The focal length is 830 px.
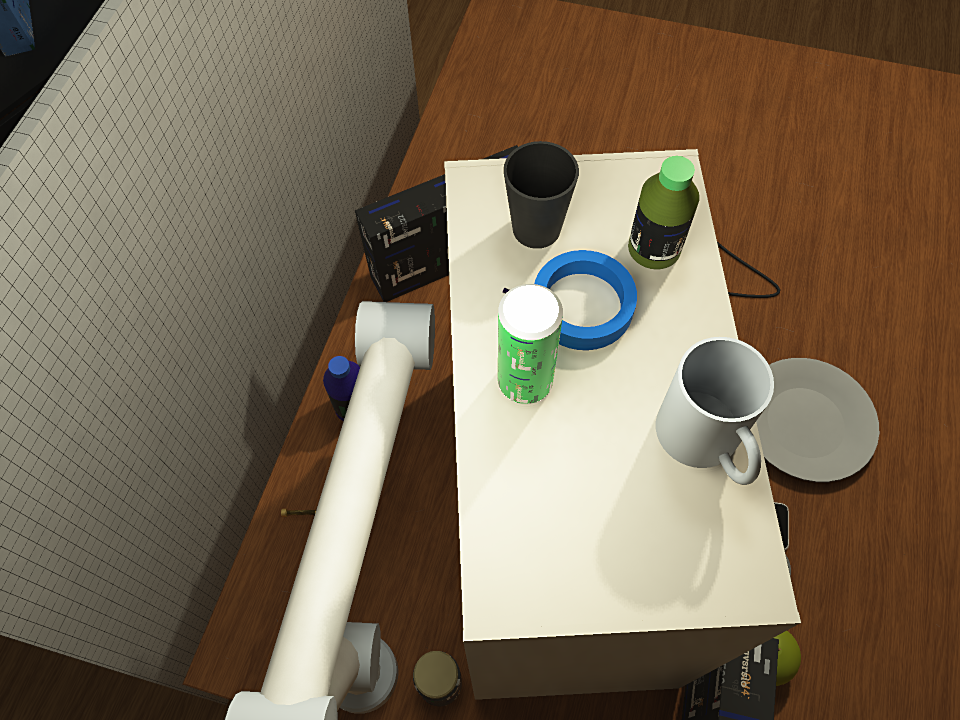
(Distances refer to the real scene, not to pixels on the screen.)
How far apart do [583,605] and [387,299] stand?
0.825m

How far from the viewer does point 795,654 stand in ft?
3.597

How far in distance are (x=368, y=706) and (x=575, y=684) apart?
0.282 metres

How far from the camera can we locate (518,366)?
71.5 centimetres

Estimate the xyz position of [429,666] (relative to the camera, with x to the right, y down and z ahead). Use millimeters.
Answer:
(-64, 391, 1063)

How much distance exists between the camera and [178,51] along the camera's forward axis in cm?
107.6

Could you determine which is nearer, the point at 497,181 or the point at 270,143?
the point at 497,181

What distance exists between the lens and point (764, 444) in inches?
50.64

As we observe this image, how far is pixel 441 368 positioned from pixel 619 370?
0.604 m

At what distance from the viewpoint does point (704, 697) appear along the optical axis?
1016 millimetres

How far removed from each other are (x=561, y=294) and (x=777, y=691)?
2.233 feet

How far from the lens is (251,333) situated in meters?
1.511

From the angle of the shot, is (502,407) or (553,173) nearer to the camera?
(502,407)

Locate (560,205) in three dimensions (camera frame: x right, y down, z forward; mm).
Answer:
(77, -148, 797)

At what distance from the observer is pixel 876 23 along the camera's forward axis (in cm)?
282.5

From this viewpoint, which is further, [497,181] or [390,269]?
[390,269]

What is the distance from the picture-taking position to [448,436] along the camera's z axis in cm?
131.6
